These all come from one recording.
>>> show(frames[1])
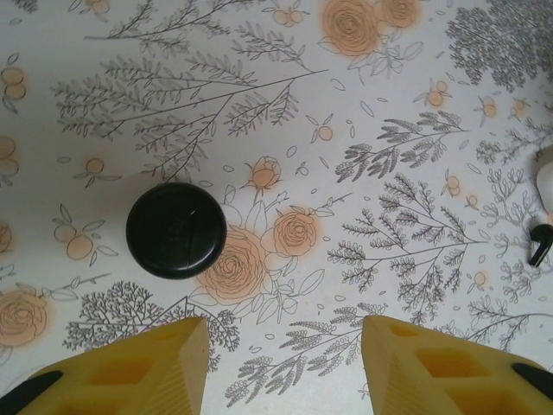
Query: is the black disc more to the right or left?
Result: Left.
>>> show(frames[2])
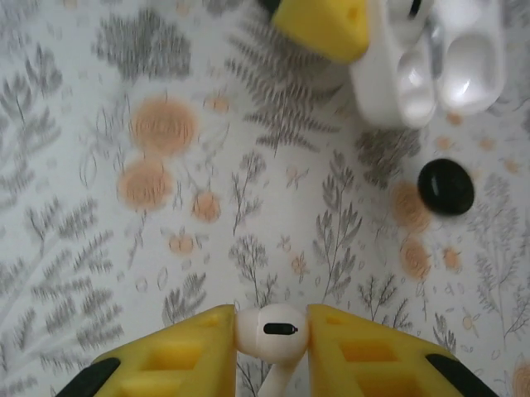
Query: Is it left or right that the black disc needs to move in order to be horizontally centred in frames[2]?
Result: Left.
